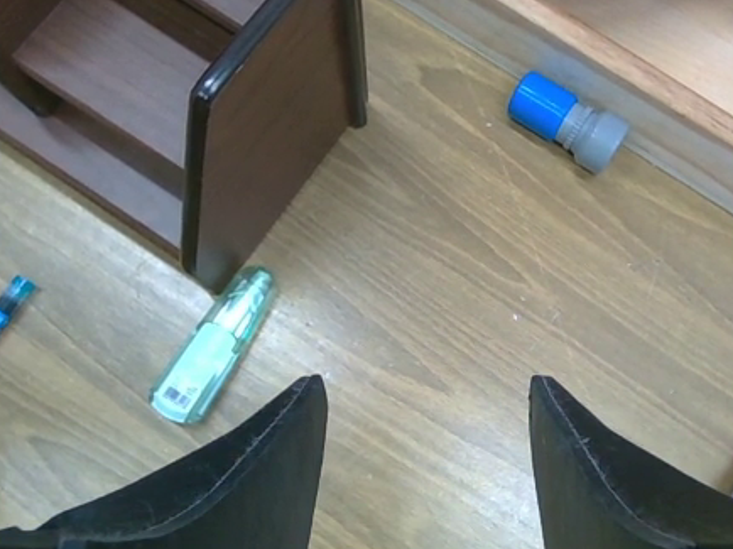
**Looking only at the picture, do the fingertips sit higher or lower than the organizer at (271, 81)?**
lower

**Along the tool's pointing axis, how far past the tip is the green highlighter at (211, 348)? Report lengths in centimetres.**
11.1

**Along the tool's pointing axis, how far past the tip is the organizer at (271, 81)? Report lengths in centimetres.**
15.0

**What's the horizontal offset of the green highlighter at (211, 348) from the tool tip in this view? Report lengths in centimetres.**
11.0 left

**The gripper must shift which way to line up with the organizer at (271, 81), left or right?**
left

